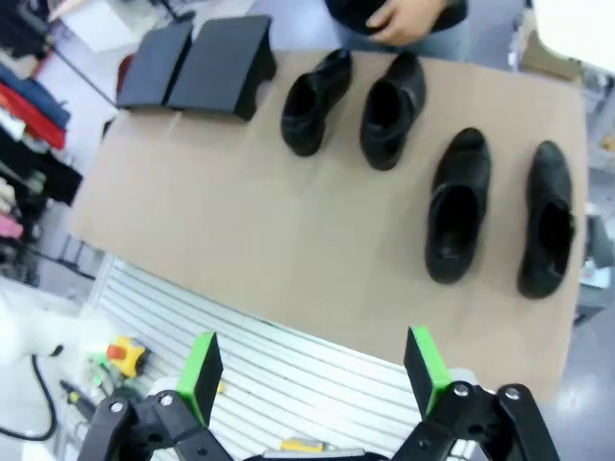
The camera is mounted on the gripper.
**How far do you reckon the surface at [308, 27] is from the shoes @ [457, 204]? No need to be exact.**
213 centimeters

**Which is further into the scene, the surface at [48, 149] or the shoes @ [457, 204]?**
the surface at [48, 149]

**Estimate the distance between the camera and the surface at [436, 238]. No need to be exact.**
47 centimeters

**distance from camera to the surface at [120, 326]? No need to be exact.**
84 centimeters

